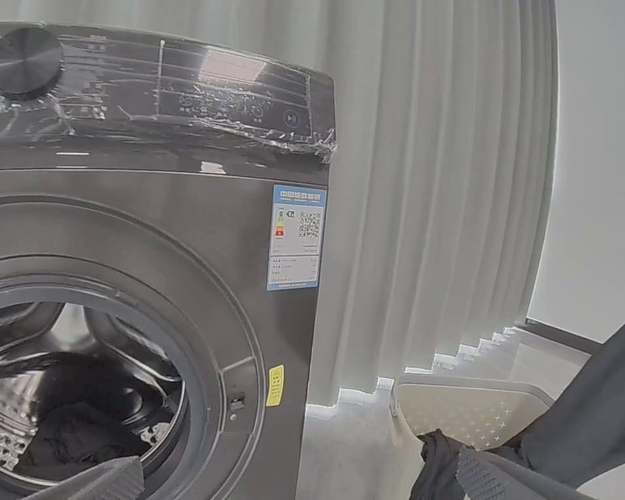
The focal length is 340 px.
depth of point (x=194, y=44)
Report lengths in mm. 275 millimetres from the camera.
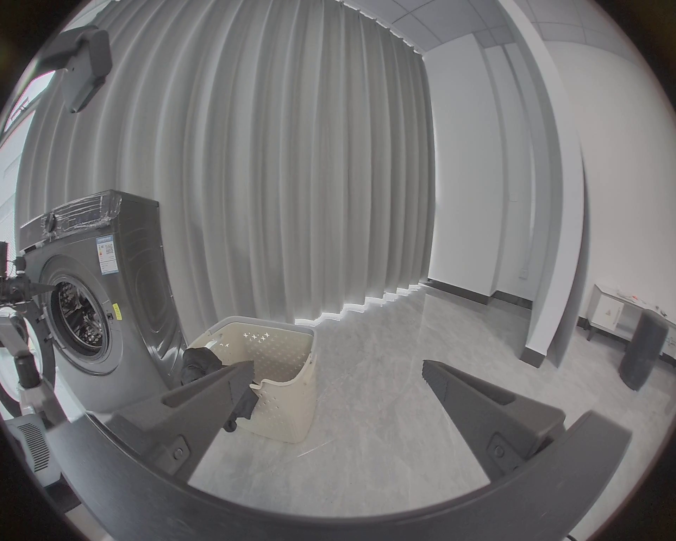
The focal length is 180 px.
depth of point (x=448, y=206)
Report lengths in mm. 1705 millimetres from the camera.
